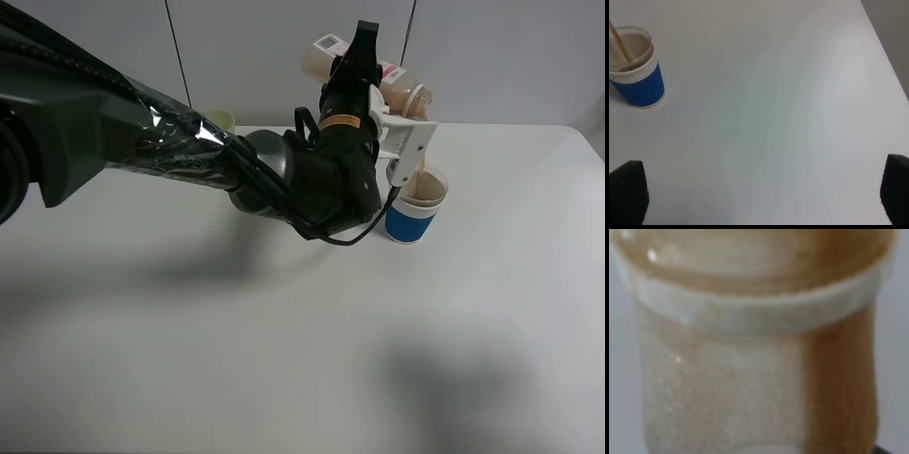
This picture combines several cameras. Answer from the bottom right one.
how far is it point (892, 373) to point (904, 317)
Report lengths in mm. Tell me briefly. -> Measured point to point, point (892, 373) and point (904, 317) are 62 millimetres apart.
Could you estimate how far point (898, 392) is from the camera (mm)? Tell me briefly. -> Point (898, 392) lies at roughly 298 millimetres from the camera.
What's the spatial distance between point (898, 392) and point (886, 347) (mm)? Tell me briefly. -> distance from point (898, 392) to point (886, 347) is roughly 48 millimetres
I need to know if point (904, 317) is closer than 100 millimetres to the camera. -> no
